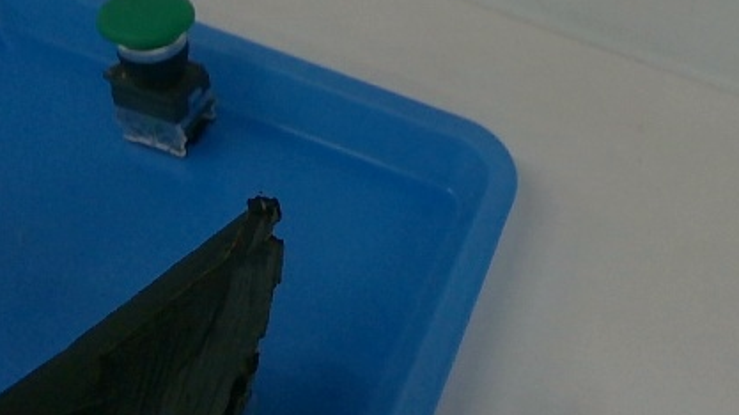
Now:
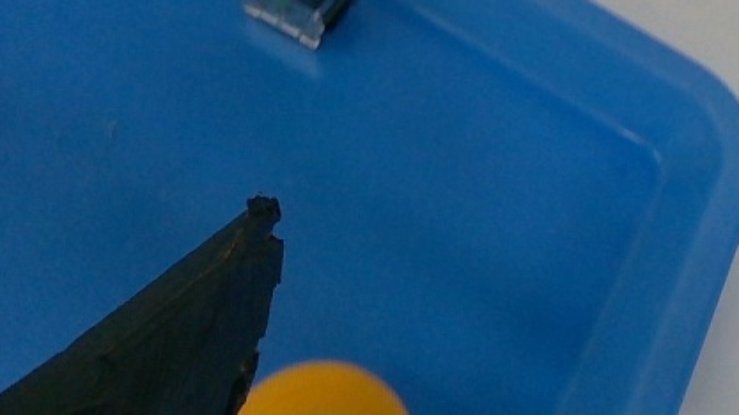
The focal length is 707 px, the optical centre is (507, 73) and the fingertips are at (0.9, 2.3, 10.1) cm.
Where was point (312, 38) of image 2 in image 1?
[179, 149]
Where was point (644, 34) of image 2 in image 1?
[425, 105]
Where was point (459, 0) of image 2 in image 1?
[292, 107]
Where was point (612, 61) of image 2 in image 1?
[405, 128]
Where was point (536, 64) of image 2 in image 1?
[354, 144]
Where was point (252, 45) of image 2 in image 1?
[133, 162]
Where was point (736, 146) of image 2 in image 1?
[497, 167]
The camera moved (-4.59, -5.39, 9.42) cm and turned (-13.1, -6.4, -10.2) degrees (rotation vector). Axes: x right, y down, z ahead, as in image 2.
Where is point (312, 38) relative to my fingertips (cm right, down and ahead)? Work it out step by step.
Same point in image 1: (179, 149)
Lens distortion: small
With the camera's turn undone = (179, 149) rotated by (13.1, 6.4, 10.2) degrees = (274, -63)
Disparity in y = -63 - 38 = -101 px
Pixels from centre = -63 - 73 = -136 px
Depth = (focal length * move down - pixels from centre * move ahead) / disparity = (707 * (-5.39) - (-136) * 9.42) / (-101) = (-3810.73 - (-1281.12)) / (-101) = -2529.61 / (-101) = 25.0 cm
Right of the camera = (x - centre x) * depth / focal length = (312 - 507) * 25.0 / 707 = -6.9 cm
Down from the camera = (y - centre y) * depth / focal length = (38 - 73) * 25.0 / 707 = -1.2 cm
From the fingertips = (right, down, depth) - fingertips = (-6.9, -1.2, 25.0) - (0.9, 2.3, 10.1) = (-7.8, -3.5, 14.9) cm
Would the fingertips close on that exact spot? no
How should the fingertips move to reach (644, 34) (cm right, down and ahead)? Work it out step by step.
Same point in image 1: (425, 105)
Lens distortion: small
With the camera's turn undone = (425, 105) rotated by (13.1, 6.4, 10.2) degrees = (514, -65)
Disparity in x = 514 - 644 = -130 px
Pixels from centre = 514 - 507 = 7 px
Depth = (focal length * move right - pixels from centre * move ahead) / disparity = (707 * (-4.59) - 7 * 9.42) / (-130) = (-3245.13 - 65.94) / (-130) = -3311.07 / (-130) = 25.5 cm
Right of the camera = (x - centre x) * depth / focal length = (644 - 507) * 25.5 / 707 = 4.9 cm
Down from the camera = (y - centre y) * depth / focal length = (34 - 73) * 25.5 / 707 = -1.4 cm
From the fingertips = (right, down, depth) - fingertips = (4.9, -1.4, 25.5) - (0.9, 2.3, 10.1) = (4.0, -3.7, 15.4) cm
Would the fingertips close on that exact spot? no
